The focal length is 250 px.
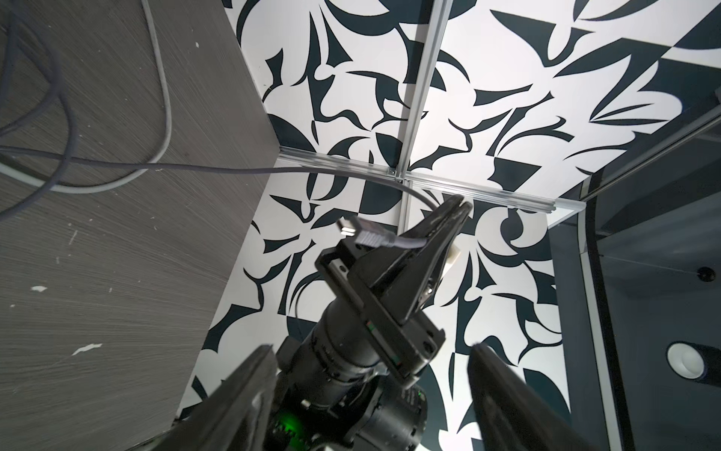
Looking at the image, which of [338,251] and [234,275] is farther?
[234,275]

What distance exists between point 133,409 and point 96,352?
156 mm

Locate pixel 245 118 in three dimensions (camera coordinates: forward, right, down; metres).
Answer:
(0.615, -0.299, -0.227)

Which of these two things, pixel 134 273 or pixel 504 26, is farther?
pixel 504 26

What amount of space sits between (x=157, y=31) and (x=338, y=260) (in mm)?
434

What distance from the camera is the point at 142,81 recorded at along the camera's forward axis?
0.353m

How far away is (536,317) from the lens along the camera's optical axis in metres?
0.721

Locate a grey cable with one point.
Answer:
[218,170]

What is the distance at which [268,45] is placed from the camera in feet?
1.885

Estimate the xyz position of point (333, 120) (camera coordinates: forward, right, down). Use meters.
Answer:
(0.738, -0.099, -0.267)

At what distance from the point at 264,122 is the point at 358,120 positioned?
26.5 cm

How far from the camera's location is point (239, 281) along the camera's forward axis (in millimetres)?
741

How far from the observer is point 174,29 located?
38.8 cm

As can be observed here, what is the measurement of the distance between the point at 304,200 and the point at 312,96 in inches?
12.22

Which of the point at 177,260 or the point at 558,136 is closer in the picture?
the point at 177,260

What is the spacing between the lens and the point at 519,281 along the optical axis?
0.762 meters

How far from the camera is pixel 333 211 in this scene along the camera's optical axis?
0.837 m

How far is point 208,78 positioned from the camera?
1.557 feet
